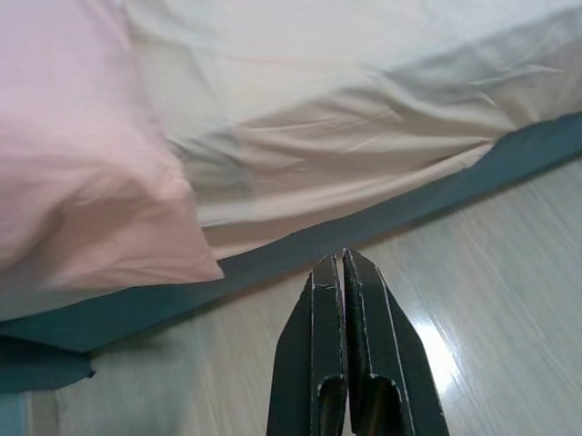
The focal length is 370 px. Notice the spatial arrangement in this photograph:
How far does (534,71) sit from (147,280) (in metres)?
0.484

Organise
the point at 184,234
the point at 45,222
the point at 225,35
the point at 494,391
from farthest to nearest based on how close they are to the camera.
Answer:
1. the point at 494,391
2. the point at 225,35
3. the point at 184,234
4. the point at 45,222

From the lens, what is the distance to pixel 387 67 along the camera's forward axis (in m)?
0.387

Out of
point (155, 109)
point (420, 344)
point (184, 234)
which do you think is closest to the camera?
point (420, 344)

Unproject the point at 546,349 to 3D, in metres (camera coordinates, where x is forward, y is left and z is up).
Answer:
(0.669, -0.452, -0.240)

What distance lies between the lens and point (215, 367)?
713 mm

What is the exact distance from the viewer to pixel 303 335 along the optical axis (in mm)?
78

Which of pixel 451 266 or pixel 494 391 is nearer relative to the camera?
pixel 494 391

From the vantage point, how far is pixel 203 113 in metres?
0.369

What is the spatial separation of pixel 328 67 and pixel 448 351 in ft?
1.828

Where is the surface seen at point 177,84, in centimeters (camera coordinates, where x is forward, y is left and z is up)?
(39.5, 12.5, 14.2)

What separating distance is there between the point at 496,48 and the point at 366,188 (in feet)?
0.685

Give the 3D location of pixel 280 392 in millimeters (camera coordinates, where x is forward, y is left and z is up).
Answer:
(68, 3, -33)

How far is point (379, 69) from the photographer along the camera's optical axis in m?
0.386

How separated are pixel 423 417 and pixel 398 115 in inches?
15.07

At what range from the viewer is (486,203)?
32.32 inches

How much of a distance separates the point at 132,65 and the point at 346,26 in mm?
242

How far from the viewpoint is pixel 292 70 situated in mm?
394

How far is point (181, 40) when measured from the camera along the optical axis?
43.4 centimetres

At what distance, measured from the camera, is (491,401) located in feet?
2.097

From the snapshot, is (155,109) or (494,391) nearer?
(155,109)

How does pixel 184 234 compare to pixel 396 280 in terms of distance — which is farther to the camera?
pixel 396 280

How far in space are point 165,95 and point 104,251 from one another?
17.9 cm
